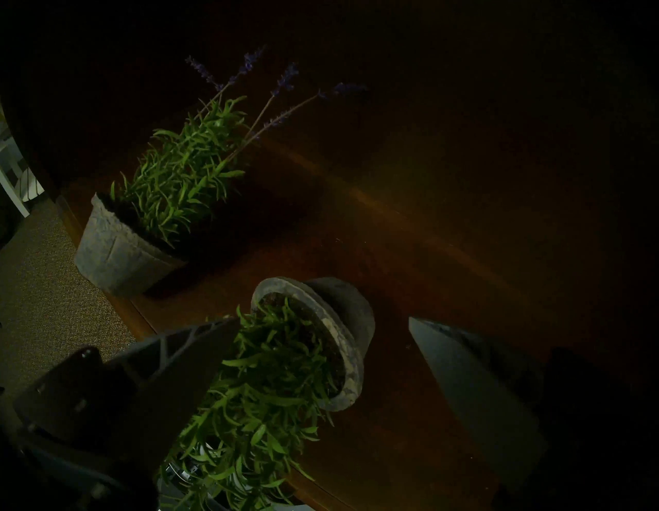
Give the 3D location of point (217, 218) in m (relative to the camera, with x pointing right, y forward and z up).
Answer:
(-0.127, 0.288, 0.041)

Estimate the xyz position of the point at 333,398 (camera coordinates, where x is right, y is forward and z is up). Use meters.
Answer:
(0.005, 0.151, -0.091)

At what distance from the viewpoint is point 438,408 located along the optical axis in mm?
202

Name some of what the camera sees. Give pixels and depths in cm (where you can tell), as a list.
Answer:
- tipped pot (342, 332): 13.7 cm
- upright plant (170, 186): 18.2 cm
- tipped plant (271, 385)

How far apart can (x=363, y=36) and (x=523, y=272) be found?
0.978 feet

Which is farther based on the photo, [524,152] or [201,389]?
[524,152]

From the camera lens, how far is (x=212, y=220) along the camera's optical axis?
28.5 centimetres

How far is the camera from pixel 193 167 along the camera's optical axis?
0.614ft

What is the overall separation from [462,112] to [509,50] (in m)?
0.065

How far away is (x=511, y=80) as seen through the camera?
0.158 metres

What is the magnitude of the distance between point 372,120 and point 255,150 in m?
0.189

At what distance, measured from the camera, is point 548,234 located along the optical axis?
0.217 m

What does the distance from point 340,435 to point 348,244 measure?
0.188m

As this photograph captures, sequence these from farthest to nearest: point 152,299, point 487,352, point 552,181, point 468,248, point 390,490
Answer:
point 468,248
point 152,299
point 552,181
point 390,490
point 487,352

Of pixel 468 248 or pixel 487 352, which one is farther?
pixel 468 248

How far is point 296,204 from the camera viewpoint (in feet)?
1.031

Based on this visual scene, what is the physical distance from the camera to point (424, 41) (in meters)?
0.178

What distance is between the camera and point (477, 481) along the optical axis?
0.167 metres
